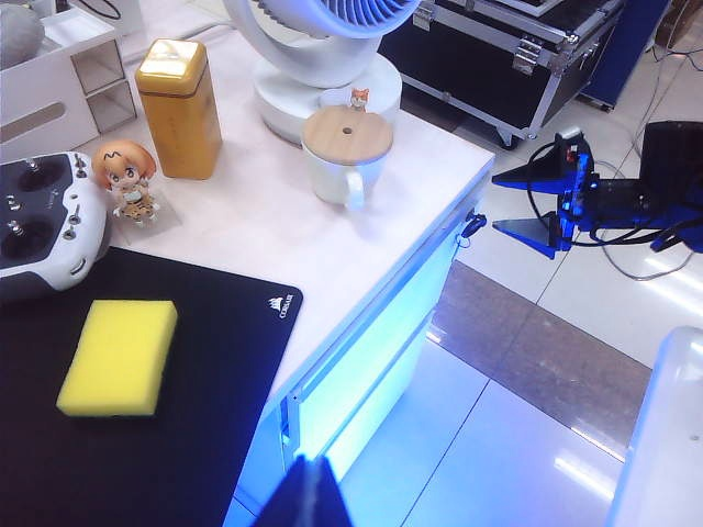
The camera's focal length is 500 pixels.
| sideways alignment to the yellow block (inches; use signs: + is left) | 8 |
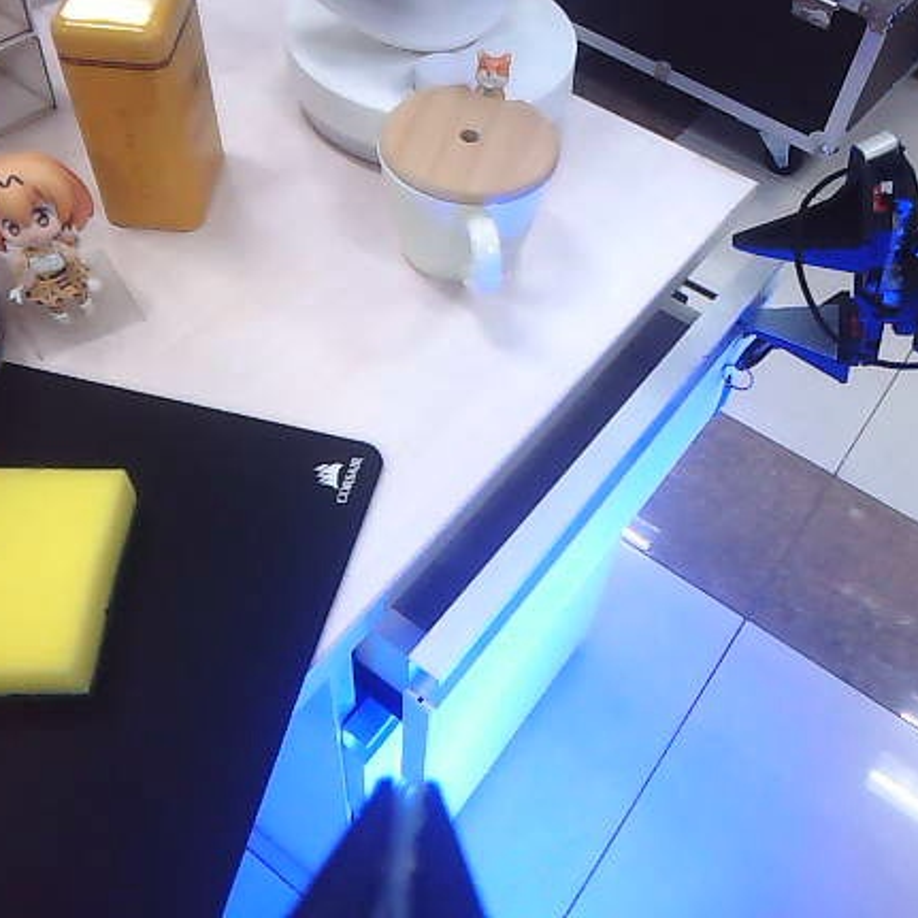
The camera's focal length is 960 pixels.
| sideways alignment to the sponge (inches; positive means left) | 8 |
